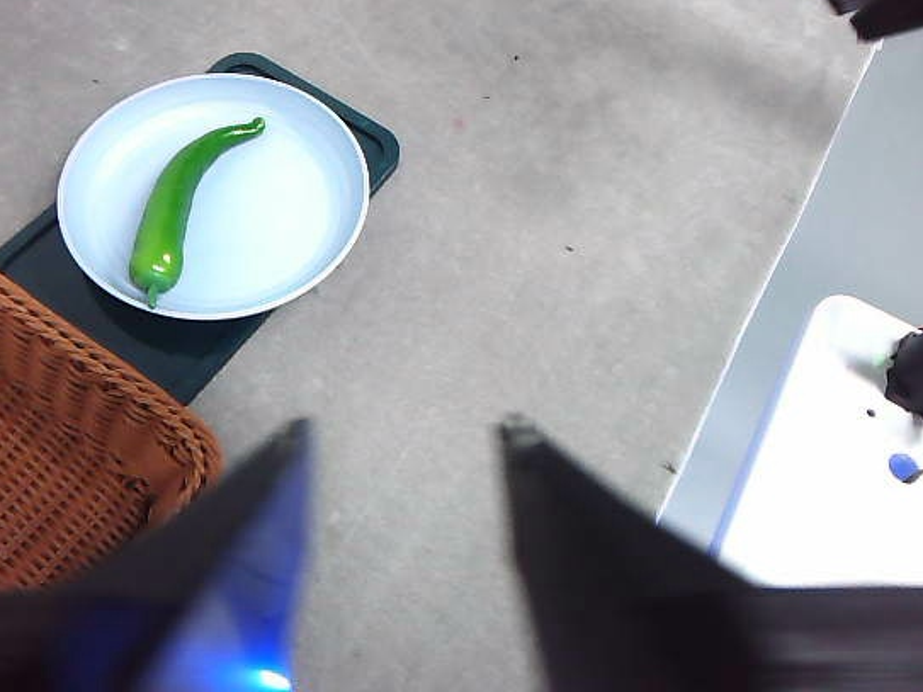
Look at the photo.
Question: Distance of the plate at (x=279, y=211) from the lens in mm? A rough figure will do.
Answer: Approx. 535 mm.

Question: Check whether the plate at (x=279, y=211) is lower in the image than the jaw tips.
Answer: No.

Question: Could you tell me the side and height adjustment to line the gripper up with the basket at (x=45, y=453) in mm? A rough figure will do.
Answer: Left by 202 mm, down by 168 mm.

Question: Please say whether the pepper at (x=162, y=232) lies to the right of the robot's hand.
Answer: No.

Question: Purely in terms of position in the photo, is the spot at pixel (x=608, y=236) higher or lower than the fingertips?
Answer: Higher.

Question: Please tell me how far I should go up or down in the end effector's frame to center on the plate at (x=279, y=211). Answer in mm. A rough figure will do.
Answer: Down by 68 mm.

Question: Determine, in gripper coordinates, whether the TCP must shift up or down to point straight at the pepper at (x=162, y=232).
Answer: Down.

